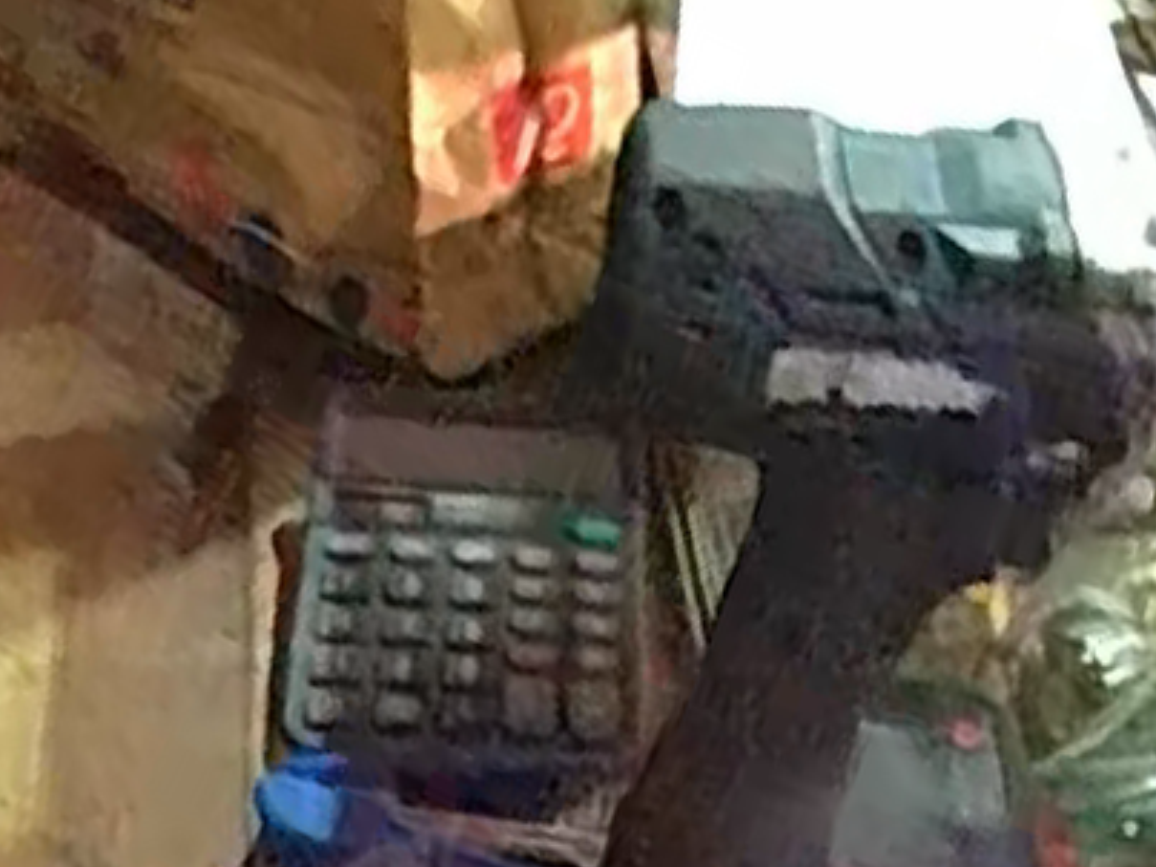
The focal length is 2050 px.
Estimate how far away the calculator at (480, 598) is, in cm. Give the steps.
Edge pixels: (281, 598), (644, 598)
True span ≈ 12.5 cm
Apparent span = 644 - 281 = 363 px
Distance from the camera = focal length * true span / apparent span = 2050 * 12.5 / 363 = 70.6 cm
